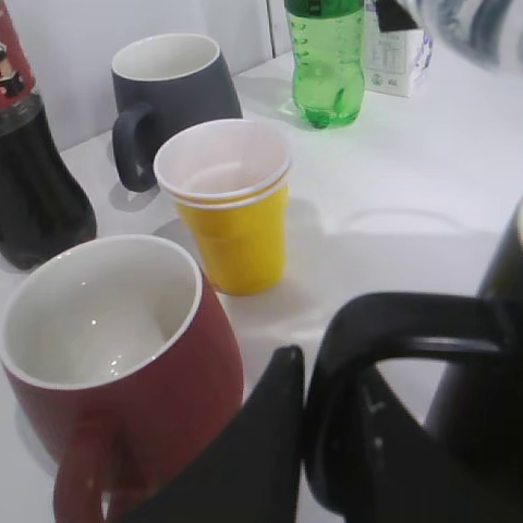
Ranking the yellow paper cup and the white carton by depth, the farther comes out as the white carton.
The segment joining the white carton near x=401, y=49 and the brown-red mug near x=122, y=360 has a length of 33 centimetres.
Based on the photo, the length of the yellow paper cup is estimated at 10 centimetres.
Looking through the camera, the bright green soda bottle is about 41 centimetres away.
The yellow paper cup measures 6 centimetres across.
